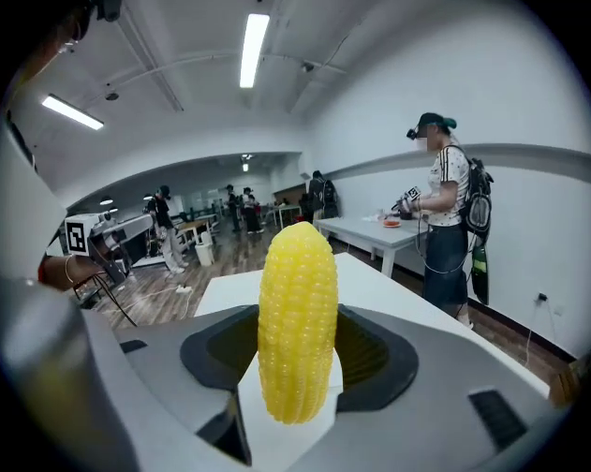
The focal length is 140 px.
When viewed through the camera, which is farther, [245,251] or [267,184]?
[267,184]

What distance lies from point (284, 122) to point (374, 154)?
2.454 meters

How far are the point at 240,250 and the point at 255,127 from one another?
2825 millimetres

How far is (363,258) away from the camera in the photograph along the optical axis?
211.4 centimetres

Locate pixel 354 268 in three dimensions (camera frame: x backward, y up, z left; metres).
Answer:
(-0.522, -0.127, -0.230)

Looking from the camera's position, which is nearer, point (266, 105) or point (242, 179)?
point (266, 105)

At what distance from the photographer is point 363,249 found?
2.334 m

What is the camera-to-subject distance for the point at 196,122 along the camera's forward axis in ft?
7.452

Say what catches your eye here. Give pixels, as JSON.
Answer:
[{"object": "corn cob", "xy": [298, 313]}]

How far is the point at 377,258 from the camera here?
2.034 m

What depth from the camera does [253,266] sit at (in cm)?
229.1

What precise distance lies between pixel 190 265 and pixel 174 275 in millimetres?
396

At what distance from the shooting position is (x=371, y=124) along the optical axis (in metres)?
1.462

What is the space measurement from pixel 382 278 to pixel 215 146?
12.004 ft

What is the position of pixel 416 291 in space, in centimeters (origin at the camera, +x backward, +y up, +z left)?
(-126.9, -64.4, -138.1)

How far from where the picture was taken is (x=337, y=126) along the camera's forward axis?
6.721 feet

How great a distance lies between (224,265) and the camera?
7.684 feet

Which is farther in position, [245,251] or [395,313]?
[245,251]
